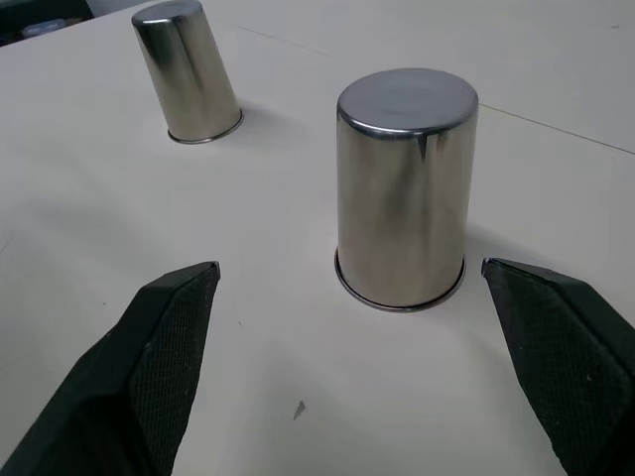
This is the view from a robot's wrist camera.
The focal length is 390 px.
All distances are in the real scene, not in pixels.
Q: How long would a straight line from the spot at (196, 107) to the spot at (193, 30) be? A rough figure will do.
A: approximately 0.05 m
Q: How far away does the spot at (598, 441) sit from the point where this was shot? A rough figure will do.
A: approximately 0.06 m
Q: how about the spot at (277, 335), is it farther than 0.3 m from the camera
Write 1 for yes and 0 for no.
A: 0
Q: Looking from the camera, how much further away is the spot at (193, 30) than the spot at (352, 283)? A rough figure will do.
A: approximately 0.07 m
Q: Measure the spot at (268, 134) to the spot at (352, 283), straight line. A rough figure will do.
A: approximately 0.16 m
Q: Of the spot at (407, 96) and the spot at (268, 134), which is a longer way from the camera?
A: the spot at (268, 134)
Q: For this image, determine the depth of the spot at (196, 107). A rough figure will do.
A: approximately 0.28 m
